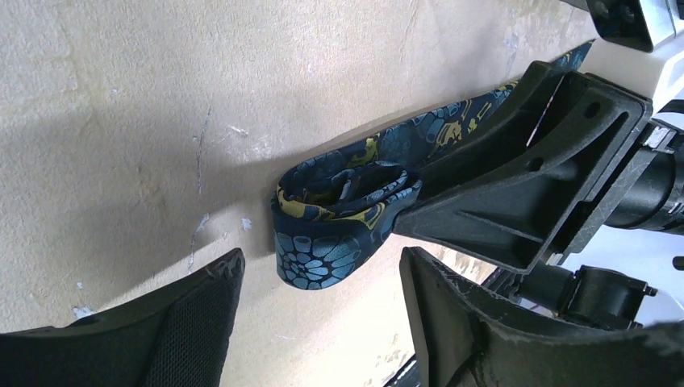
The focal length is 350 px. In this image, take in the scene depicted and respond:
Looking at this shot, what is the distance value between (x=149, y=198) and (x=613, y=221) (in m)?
0.236

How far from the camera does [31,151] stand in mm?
106

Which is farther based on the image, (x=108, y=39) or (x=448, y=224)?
(x=448, y=224)

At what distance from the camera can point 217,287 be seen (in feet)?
0.376

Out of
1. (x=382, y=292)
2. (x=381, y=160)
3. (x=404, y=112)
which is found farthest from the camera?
(x=382, y=292)

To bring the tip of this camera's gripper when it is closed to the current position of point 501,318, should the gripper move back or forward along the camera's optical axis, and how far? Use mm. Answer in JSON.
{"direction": "back", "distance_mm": 72}

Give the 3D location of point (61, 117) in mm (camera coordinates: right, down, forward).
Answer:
(-90, -25, 108)

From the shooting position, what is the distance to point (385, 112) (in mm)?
213

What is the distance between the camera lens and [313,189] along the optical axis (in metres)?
0.177

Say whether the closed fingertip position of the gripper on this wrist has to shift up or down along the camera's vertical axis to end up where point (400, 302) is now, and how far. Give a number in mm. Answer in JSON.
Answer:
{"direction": "down", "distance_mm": 67}

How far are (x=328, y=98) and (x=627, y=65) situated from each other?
0.147m

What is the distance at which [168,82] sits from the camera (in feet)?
0.414

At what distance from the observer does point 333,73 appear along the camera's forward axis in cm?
17.7

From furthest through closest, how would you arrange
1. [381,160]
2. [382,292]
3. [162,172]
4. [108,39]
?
1. [382,292]
2. [381,160]
3. [162,172]
4. [108,39]

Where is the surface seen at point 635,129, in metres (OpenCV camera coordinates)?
(0.125, -0.029, 0.148)

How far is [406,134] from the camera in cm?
21.6

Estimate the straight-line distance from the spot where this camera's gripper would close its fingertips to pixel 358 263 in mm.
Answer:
25

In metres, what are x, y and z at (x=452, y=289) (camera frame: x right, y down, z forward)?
(0.030, 0.026, 0.098)

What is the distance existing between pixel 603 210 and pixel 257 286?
18.2 centimetres

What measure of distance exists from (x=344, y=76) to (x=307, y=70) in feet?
0.082

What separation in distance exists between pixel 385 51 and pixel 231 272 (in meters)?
0.146

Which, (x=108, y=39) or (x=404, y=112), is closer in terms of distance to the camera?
(x=108, y=39)

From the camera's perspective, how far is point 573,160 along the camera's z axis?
164 millimetres

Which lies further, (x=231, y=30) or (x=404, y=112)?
(x=404, y=112)

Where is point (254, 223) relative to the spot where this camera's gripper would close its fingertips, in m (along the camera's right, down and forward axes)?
(-0.038, -0.012, 0.023)

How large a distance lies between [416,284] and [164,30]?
13.1 cm

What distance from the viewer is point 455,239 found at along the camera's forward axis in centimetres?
19.7
